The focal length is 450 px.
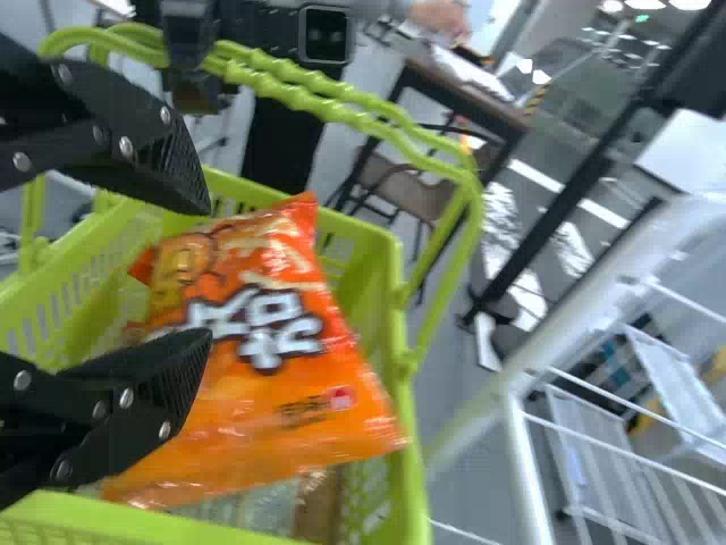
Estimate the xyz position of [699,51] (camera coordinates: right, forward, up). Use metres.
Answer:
(0.997, 1.335, 0.659)

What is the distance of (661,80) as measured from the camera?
1422mm

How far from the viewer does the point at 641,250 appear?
211 millimetres

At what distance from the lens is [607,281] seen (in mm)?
220

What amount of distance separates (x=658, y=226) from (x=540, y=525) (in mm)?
148

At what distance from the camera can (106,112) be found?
0.115m

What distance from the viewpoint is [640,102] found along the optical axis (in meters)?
1.468

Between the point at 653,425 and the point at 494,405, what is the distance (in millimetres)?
1852

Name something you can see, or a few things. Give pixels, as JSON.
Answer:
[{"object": "orange bag", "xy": [261, 307]}]

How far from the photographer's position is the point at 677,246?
207 millimetres

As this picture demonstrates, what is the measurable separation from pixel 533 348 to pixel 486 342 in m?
1.802

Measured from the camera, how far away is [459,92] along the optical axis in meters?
1.023

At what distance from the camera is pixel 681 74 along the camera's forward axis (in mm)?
1377

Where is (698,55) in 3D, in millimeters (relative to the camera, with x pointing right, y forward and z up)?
(997, 1340, 651)
